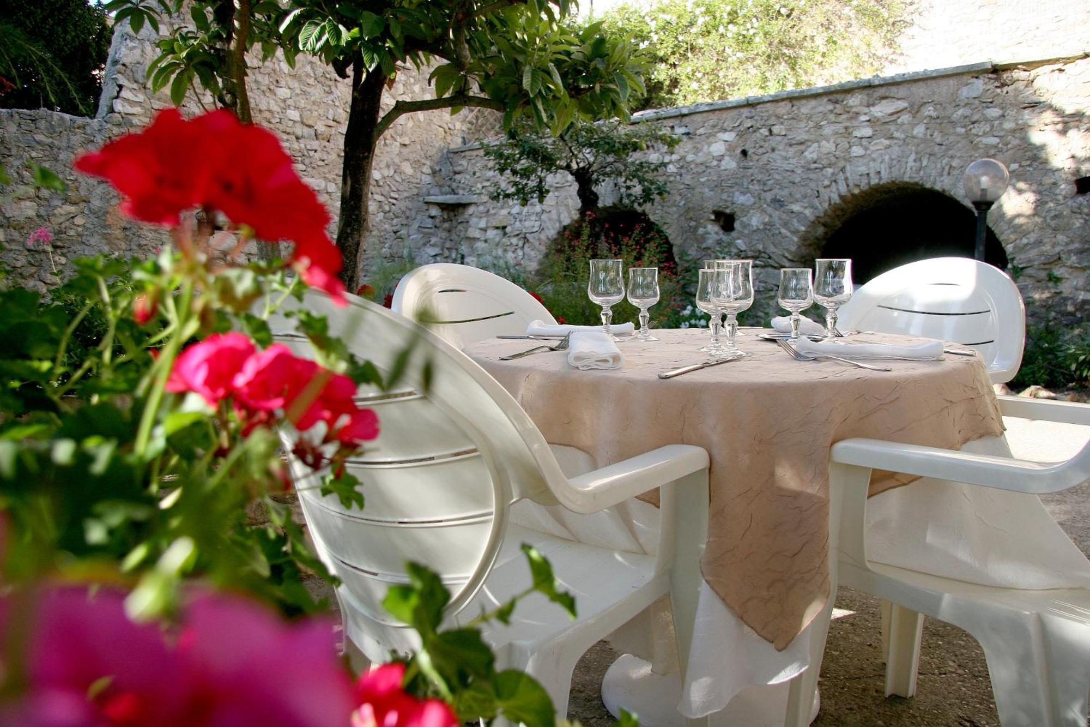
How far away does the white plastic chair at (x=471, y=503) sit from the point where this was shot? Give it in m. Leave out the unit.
1.13
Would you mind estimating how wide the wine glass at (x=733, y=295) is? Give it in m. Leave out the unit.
0.06
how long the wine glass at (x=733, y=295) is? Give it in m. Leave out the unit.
0.16
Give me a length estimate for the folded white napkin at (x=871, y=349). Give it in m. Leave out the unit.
0.23
